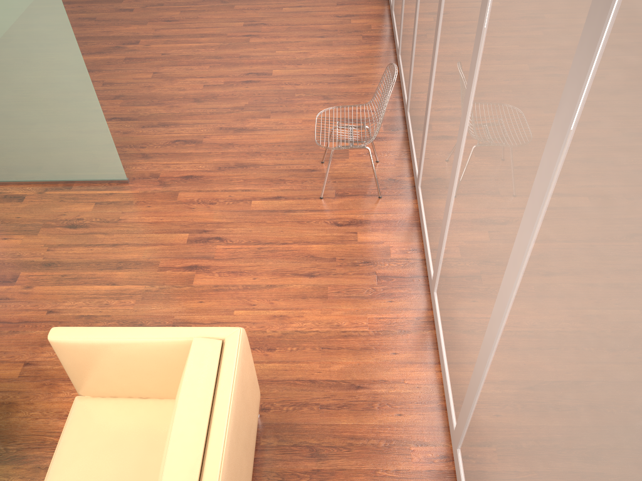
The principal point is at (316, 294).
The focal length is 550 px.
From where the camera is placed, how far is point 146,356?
245 cm

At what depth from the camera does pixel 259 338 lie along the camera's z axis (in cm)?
335

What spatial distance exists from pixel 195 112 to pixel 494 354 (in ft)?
13.0

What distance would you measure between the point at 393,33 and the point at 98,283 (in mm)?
4217

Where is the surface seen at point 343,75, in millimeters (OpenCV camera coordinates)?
(264, -2136, 5399)

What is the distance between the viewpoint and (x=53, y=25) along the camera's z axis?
11.5ft

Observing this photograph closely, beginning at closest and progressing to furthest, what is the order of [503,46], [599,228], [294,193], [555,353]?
[599,228], [555,353], [503,46], [294,193]

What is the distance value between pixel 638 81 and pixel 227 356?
5.67 ft

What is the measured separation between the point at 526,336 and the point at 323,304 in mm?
1913

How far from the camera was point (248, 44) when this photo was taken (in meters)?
5.91

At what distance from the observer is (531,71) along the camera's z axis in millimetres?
1640

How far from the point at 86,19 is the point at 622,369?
7154 millimetres

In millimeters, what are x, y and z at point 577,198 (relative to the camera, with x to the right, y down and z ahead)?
(625, -231, 1328)

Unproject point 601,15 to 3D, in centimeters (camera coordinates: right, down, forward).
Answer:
(61, -60, 118)

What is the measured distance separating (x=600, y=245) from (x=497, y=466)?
1.10m

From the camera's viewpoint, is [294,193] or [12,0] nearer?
[12,0]

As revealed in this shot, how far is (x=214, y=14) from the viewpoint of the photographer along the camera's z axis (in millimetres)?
6439

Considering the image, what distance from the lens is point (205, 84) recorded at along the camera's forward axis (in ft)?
17.7

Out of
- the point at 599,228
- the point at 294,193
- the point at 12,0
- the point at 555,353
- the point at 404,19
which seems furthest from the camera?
the point at 404,19

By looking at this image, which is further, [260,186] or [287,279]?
[260,186]

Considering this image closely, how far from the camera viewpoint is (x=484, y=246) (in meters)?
2.19

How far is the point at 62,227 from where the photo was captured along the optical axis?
4092 mm

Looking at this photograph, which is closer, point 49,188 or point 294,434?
point 294,434
